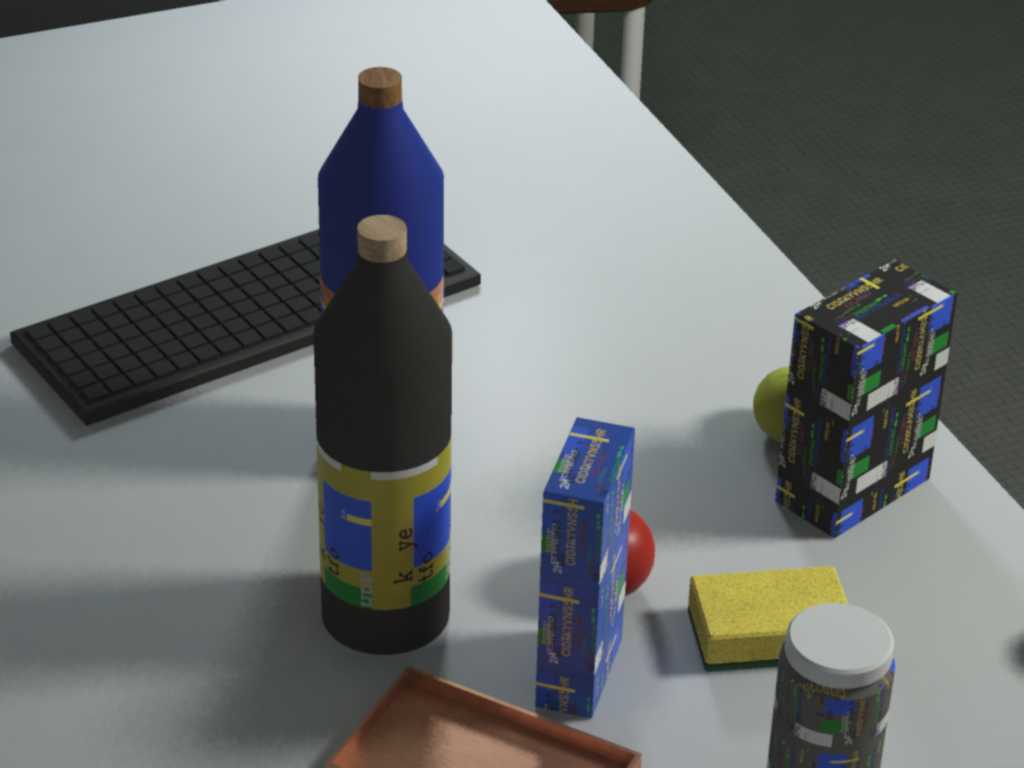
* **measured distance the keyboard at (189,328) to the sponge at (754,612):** 1.8 feet
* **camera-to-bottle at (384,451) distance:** 5.2 feet
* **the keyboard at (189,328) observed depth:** 6.4 feet
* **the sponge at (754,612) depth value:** 5.5 feet
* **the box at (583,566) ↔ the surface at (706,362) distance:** 1.4 feet
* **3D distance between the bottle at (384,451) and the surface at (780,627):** 1.0 feet
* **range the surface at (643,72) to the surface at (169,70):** 6.2 feet
